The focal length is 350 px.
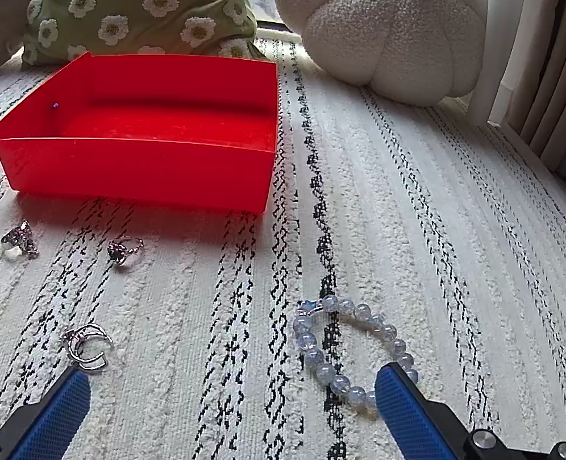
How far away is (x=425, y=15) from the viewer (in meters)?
0.353

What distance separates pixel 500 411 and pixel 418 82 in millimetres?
388

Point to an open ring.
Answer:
(88,342)

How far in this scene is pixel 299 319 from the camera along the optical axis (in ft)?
0.584

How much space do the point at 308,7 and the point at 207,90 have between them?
0.681 ft

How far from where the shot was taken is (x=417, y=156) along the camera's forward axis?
0.349m

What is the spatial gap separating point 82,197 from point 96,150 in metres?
0.050

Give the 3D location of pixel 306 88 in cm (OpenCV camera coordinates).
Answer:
(3.4, -18.1, 42.2)

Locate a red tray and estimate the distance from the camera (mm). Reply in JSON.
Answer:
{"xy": [142, 177], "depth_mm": 208}

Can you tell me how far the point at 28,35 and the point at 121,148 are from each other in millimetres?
434

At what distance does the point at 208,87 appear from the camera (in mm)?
330

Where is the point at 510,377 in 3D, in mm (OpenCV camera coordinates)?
(155, 90, 180)

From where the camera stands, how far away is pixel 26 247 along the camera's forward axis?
0.178 metres

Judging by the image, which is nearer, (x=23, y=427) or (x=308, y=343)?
(x=23, y=427)

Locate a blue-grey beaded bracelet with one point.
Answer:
(353,348)

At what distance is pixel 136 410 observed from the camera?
133 mm

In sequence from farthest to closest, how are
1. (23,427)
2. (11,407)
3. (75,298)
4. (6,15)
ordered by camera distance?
(6,15) → (75,298) → (11,407) → (23,427)

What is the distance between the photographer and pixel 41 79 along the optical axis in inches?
14.69

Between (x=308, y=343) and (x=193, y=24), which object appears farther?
(x=193, y=24)

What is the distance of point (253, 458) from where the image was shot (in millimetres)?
129
